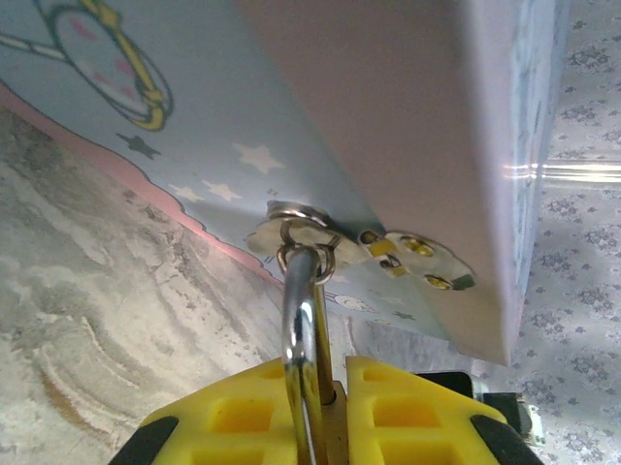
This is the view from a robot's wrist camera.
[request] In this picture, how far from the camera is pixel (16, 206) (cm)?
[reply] Relative to the camera, pixel (16, 206) sits at a depth of 7 cm.
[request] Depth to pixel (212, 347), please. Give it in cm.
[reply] From the viewpoint of this photo, pixel (212, 347) is 11 cm away.
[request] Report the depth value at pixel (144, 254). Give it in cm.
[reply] The camera sees pixel (144, 254) at a depth of 9 cm.
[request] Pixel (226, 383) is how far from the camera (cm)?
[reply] Looking through the camera, pixel (226, 383) is about 8 cm away.
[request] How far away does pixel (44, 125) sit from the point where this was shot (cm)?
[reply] Pixel (44, 125) has a depth from the camera of 7 cm.
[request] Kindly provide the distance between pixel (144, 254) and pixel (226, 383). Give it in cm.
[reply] The direct distance between pixel (144, 254) and pixel (226, 383) works out to 4 cm.
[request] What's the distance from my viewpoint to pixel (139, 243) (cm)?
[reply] Measured from the camera, pixel (139, 243) is 9 cm away.
